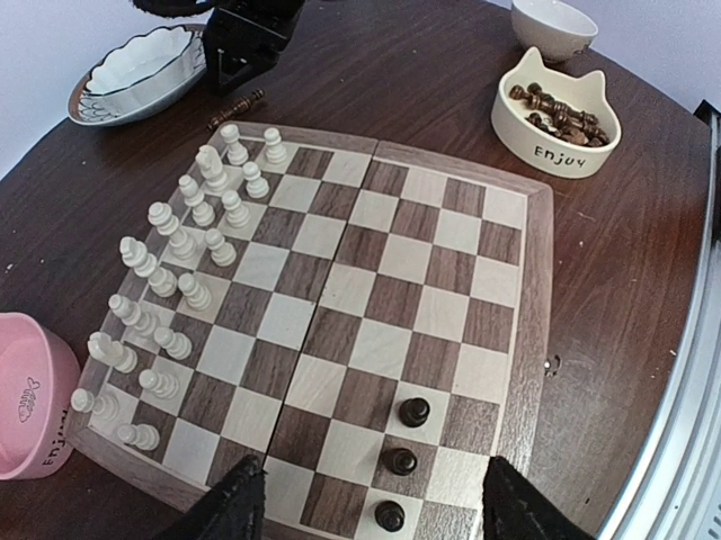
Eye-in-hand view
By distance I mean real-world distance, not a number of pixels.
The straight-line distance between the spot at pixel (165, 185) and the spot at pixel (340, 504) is 294 mm.
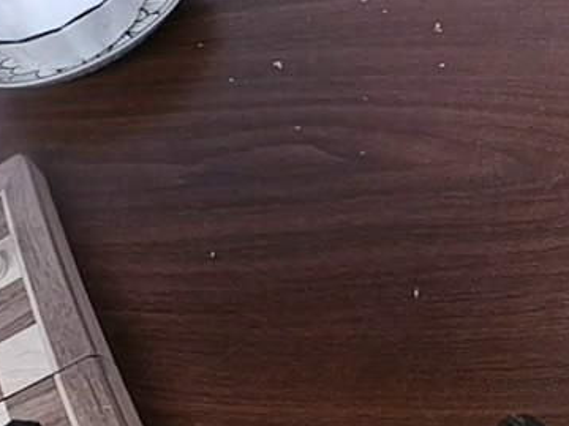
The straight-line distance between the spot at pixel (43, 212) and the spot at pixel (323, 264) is 156 mm.
